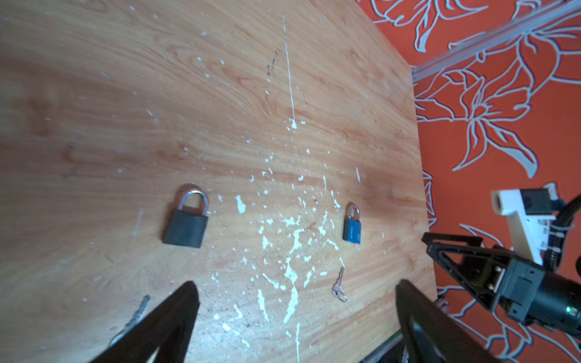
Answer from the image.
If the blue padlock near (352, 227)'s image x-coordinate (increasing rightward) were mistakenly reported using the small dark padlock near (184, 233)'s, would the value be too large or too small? Too small
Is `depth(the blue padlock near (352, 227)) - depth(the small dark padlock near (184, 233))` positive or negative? Positive
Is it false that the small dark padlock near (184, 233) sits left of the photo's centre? No
